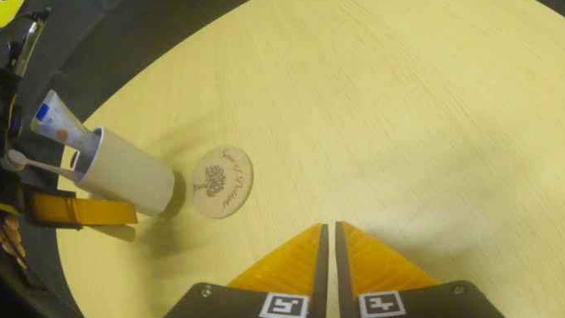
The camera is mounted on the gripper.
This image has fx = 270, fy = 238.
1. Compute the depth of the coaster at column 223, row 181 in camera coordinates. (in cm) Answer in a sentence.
The estimated depth of the coaster at column 223, row 181 from the camera is 29.7 centimetres.
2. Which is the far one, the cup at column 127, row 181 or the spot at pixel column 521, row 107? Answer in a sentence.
Given the cup at column 127, row 181 and the spot at pixel column 521, row 107, the farther one from the lens is the cup at column 127, row 181.
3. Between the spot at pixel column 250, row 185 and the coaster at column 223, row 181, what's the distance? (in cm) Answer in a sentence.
Going straight from the spot at pixel column 250, row 185 to the coaster at column 223, row 181 covers 3.7 centimetres.
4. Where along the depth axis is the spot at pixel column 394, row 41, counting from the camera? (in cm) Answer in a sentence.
The camera is separated from the spot at pixel column 394, row 41 by 27.0 centimetres.
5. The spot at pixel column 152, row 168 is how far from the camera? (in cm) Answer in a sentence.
The spot at pixel column 152, row 168 sits 28.4 centimetres from the camera.
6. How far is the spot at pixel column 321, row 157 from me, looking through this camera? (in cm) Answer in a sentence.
In this image, the depth of the spot at pixel column 321, row 157 is roughly 25.6 centimetres.
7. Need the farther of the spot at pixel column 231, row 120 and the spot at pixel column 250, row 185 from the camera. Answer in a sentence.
Of the two, the spot at pixel column 231, row 120 and the spot at pixel column 250, row 185, the farther is the spot at pixel column 231, row 120.
